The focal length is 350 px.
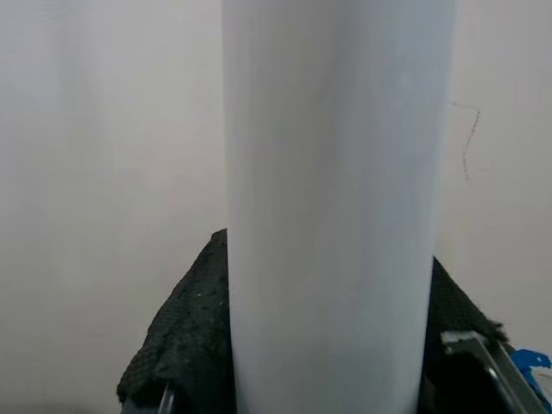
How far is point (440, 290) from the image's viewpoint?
69mm

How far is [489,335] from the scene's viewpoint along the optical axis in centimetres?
6.1

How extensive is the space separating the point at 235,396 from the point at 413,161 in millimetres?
54

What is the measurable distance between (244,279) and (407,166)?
0.115 ft

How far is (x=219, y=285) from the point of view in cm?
6.8

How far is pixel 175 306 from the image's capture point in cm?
6.5

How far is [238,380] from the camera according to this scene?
6.4cm

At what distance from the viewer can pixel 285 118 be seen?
0.202 feet

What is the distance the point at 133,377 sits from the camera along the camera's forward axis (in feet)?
0.187

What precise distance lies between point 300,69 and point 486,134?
41.4 cm

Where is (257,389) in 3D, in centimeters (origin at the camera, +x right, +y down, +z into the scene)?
(-0.4, 3.2, 6.2)

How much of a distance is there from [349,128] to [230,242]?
29mm

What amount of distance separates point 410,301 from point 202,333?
0.036 metres

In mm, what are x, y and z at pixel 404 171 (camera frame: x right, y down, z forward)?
(22, -6, 63)

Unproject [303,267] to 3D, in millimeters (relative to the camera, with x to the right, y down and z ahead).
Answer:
(4, 10, 58)

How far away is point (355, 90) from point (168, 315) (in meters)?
0.051

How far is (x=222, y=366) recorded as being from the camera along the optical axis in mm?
62

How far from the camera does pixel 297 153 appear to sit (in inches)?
2.43
